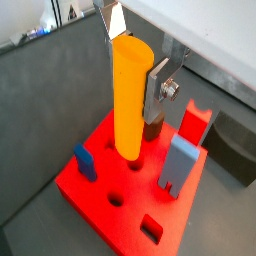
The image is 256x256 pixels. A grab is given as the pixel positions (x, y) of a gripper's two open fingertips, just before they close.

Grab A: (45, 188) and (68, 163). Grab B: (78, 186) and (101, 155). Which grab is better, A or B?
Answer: B

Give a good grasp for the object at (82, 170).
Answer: [[73, 166], [99, 164]]

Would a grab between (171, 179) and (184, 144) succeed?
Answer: Yes

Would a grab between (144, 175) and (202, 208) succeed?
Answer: No

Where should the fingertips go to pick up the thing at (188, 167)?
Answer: [[159, 150], [199, 175]]

